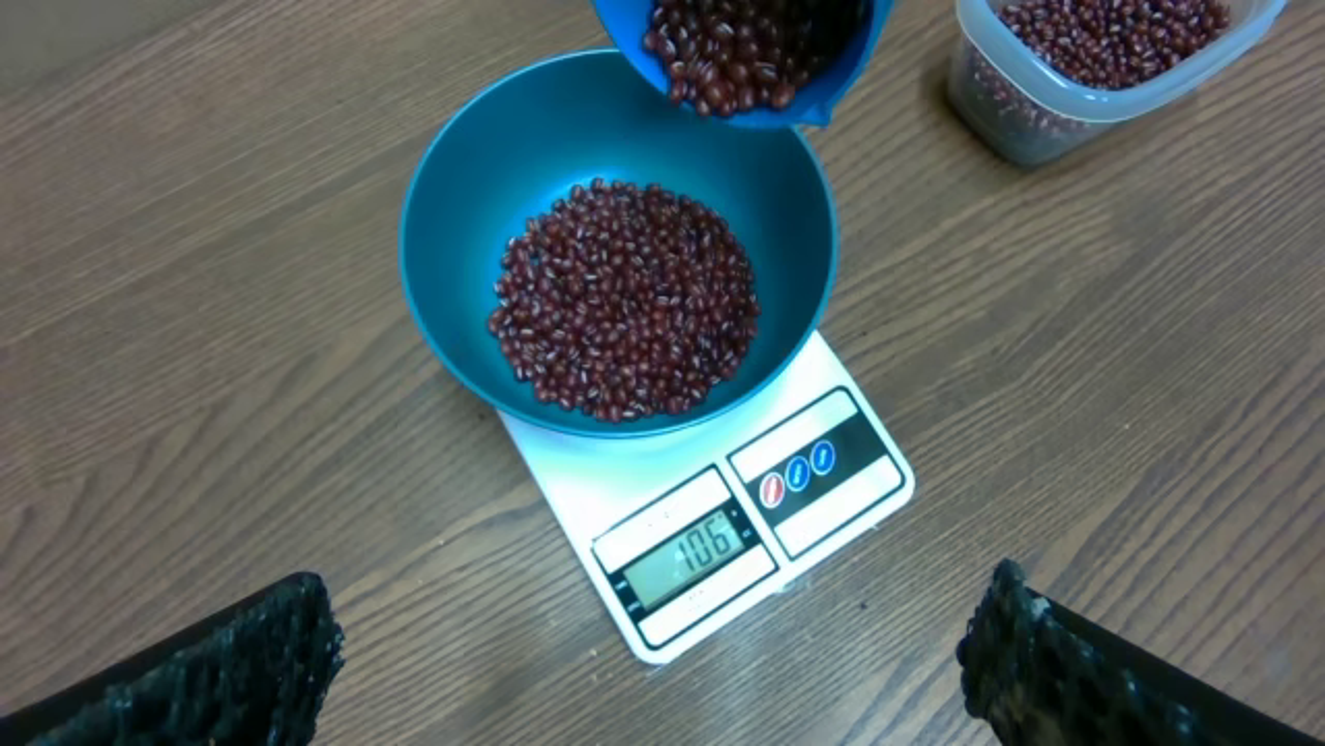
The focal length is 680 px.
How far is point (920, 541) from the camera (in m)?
0.323
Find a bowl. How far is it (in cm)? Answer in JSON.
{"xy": [568, 123], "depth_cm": 31.0}
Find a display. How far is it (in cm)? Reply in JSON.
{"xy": [707, 546], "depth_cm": 30.6}
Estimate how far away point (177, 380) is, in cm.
34.6
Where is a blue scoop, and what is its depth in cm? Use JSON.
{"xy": [628, 30], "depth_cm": 20.0}
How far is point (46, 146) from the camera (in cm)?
39.3
